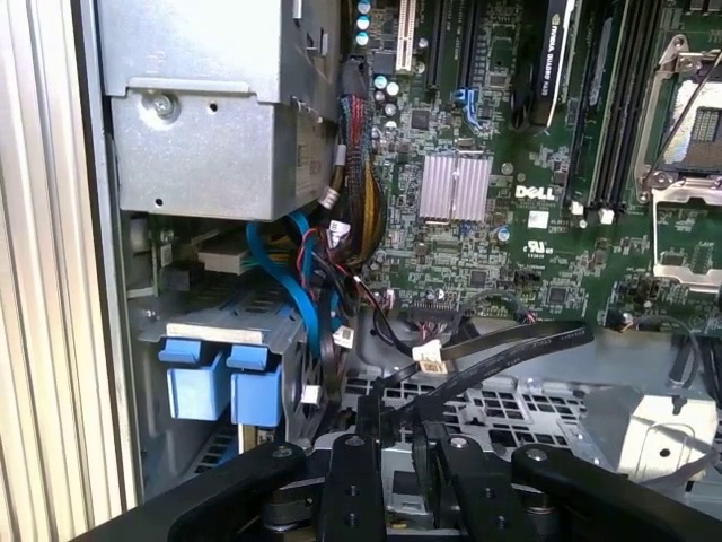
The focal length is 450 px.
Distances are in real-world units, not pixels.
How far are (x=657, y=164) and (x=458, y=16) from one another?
157 mm

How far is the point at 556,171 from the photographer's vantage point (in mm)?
294

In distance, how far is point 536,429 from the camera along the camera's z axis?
30.0 cm

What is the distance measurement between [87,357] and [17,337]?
0.105 ft

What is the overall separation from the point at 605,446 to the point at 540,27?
24.4 centimetres

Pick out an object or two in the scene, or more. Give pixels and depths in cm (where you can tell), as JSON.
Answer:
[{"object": "perforated grey panel", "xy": [518, 407], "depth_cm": 32.6}, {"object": "grey drive cage", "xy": [214, 324], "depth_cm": 20.0}, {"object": "flat black disk wire", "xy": [509, 351]}]

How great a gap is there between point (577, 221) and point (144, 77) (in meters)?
0.268

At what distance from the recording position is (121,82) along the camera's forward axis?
16.1cm

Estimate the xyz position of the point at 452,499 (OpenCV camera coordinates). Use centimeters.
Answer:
(2.0, 4.9, 9.8)

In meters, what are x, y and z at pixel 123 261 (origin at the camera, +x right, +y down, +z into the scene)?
(-0.100, -0.006, 0.186)

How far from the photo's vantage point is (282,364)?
199 mm

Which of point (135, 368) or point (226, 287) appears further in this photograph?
point (226, 287)

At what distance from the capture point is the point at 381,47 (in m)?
0.280

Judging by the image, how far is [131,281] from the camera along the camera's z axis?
194mm

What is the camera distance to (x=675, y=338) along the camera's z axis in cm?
33.1

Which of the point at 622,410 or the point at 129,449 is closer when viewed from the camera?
the point at 129,449

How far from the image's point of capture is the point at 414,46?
0.907ft
